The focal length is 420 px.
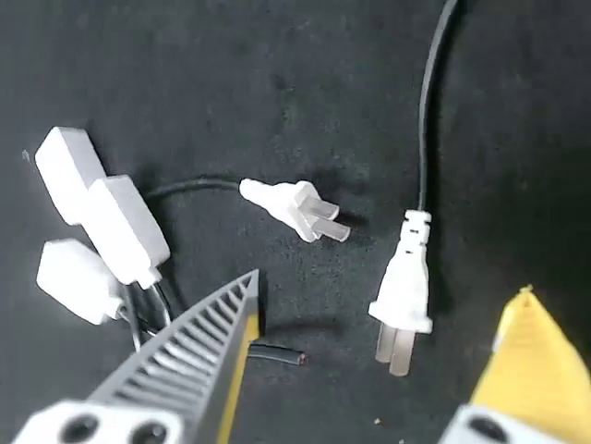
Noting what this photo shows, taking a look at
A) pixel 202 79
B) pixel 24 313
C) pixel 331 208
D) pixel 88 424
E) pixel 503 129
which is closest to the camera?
pixel 88 424

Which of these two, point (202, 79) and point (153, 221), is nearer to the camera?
point (202, 79)

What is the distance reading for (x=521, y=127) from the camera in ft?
0.419

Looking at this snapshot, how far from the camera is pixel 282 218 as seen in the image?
0.162 meters

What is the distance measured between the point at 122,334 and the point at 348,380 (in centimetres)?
14.8

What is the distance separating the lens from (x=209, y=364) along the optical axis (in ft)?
0.300

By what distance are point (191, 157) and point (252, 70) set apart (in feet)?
0.171

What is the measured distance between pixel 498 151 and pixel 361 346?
8.7 centimetres

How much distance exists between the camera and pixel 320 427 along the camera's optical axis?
0.592 feet

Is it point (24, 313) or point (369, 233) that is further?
point (24, 313)

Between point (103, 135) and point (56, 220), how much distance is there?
0.076 m

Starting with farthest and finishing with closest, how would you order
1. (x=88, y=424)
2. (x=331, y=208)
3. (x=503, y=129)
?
1. (x=331, y=208)
2. (x=503, y=129)
3. (x=88, y=424)

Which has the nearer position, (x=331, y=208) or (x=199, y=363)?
(x=199, y=363)

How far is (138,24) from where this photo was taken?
8.39 inches

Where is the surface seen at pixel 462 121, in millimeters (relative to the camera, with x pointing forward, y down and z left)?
(136, -31, -57)

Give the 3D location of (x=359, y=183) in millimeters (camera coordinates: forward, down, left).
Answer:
(157, -12, -28)

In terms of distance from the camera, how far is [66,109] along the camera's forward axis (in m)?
0.255

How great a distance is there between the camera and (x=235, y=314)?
107 mm

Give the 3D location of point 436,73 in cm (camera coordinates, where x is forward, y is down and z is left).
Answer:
(13.9, -4.7, -5.0)

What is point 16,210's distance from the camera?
0.305m

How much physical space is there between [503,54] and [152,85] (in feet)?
0.519

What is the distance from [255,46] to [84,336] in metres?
0.214

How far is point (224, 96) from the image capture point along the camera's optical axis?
0.616 feet
